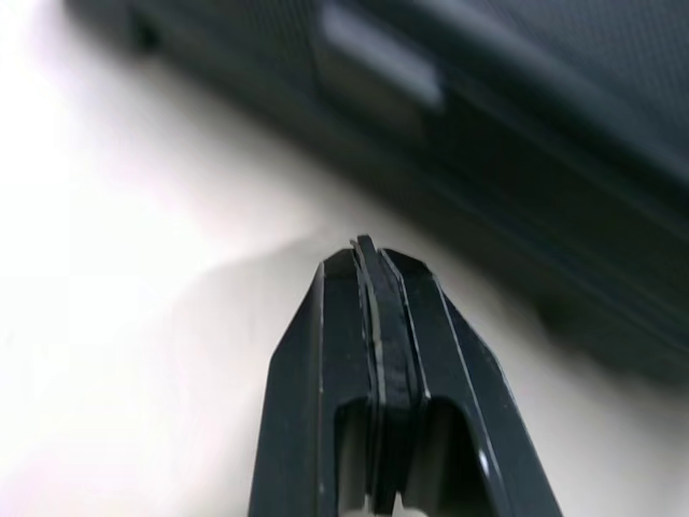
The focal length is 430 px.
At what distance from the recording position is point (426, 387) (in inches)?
2.14

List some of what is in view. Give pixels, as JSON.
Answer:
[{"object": "case wall", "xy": [517, 163]}]

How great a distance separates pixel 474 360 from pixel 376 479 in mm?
22

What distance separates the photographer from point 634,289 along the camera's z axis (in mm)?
88

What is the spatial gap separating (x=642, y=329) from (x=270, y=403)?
8.6 centimetres

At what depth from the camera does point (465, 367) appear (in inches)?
2.28

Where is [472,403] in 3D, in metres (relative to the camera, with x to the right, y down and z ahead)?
(0.016, 0.019, 0.054)

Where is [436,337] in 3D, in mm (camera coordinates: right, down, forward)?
(13, 12, 61)

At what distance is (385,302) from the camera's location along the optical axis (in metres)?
0.065

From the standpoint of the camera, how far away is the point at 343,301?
0.065 metres

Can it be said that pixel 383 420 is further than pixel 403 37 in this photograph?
No

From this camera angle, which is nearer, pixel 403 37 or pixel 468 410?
pixel 468 410

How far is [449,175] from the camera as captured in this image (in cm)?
9.4

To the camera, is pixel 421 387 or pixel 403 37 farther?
pixel 403 37

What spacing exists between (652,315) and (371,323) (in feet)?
0.222

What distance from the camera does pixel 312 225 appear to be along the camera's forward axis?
113 mm

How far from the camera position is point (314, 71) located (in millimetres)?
93
